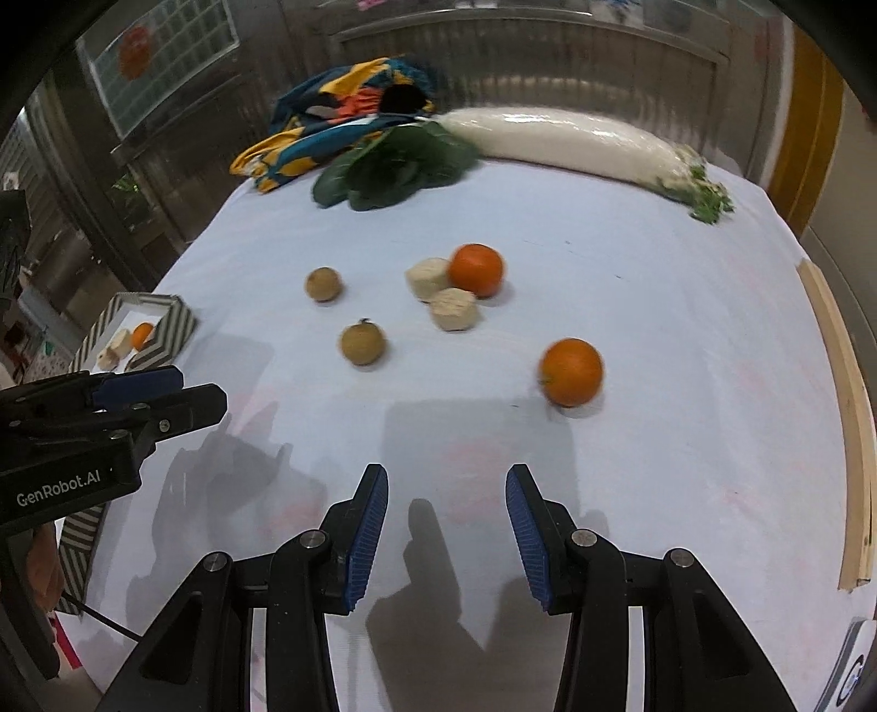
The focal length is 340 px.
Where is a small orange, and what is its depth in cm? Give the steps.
Location: (476, 268)
Opposite edges: (451, 258), (501, 279)
Apparent span = sqrt((501 - 451)^2 + (279 - 258)^2) = 54 px
True span: about 3.2 cm
Depth = focal length * true span / apparent span = 340 * 3.2 / 54 = 20.1 cm
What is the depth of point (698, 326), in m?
0.174
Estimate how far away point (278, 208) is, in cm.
34.1
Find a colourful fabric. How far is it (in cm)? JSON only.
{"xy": [333, 109], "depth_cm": 37.9}
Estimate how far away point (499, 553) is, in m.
0.133
